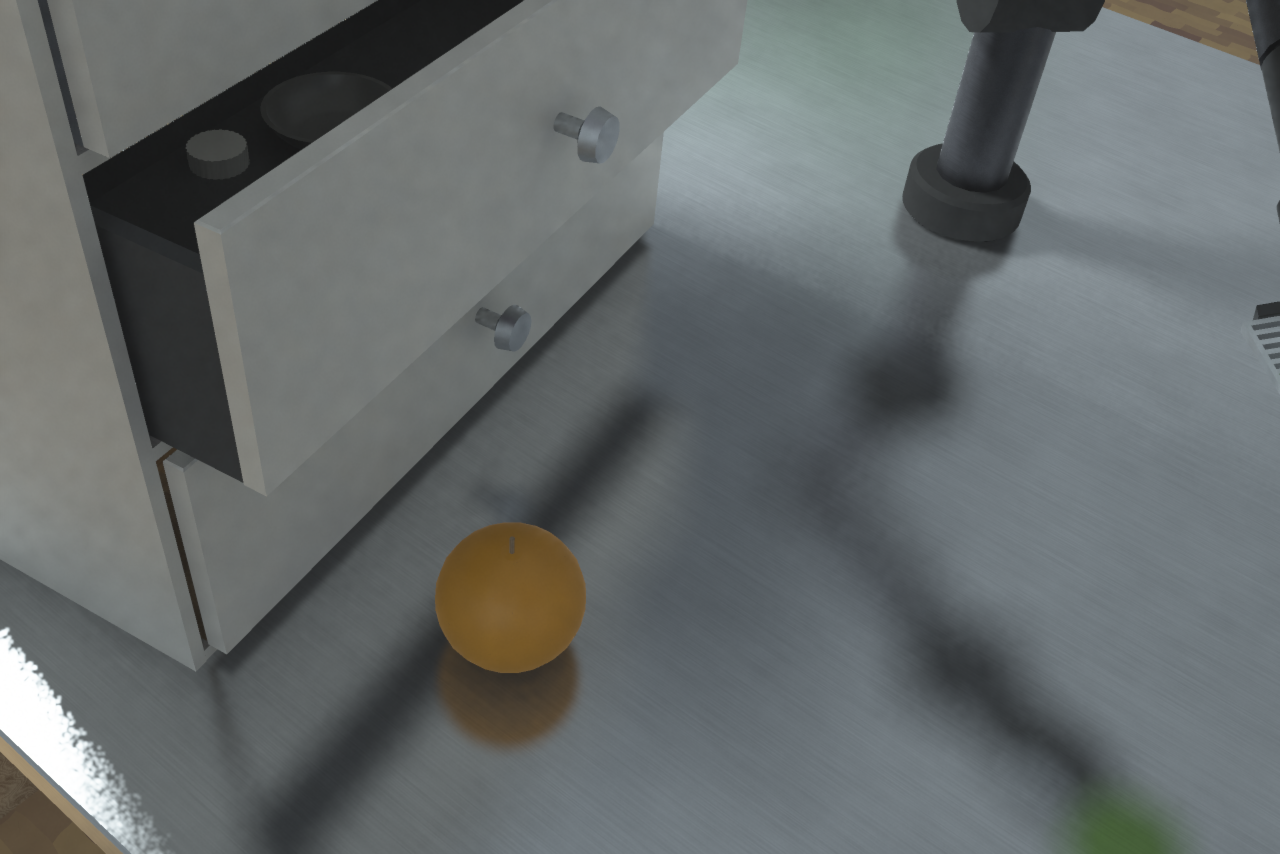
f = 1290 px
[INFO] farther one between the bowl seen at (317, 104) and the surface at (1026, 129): the surface at (1026, 129)
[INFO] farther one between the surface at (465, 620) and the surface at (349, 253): the surface at (465, 620)
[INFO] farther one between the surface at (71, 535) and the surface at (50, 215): the surface at (71, 535)
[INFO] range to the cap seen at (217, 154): 69.0 cm
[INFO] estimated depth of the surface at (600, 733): 64.6 cm
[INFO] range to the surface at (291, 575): 67.7 cm
